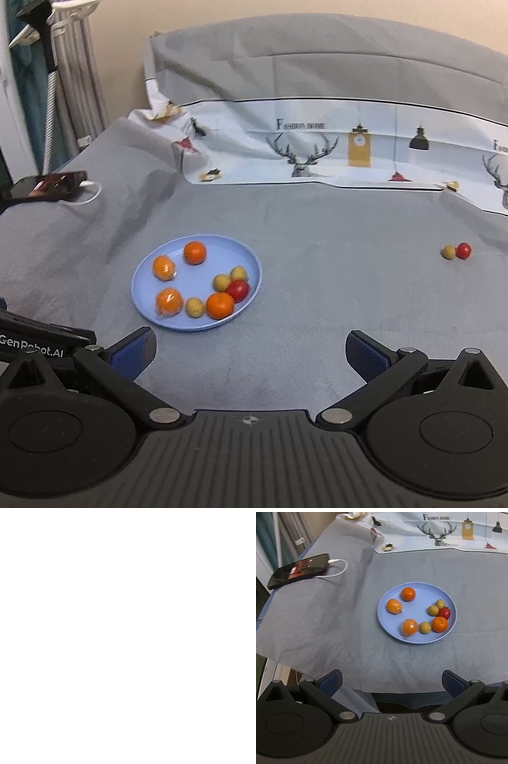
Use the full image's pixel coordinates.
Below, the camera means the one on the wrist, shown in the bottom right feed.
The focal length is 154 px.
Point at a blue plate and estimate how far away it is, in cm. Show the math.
Pixel: (389, 624)
Edges: (377, 607), (456, 619)
Apparent size = √((456 − 377)² + (619 − 607)²) = 80 px
Actual size ≈ 19.8 cm
Depth = focal length × actual size / apparent size = 154 × 19.8 / 80 = 38.1 cm
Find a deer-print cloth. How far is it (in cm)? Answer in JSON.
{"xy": [449, 531], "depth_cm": 56.3}
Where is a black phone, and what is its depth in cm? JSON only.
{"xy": [299, 571], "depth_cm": 27.6}
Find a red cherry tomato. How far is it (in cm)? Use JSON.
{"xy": [444, 613], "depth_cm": 35.2}
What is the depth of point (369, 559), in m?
0.487
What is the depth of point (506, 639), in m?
0.321
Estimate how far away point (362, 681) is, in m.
0.307
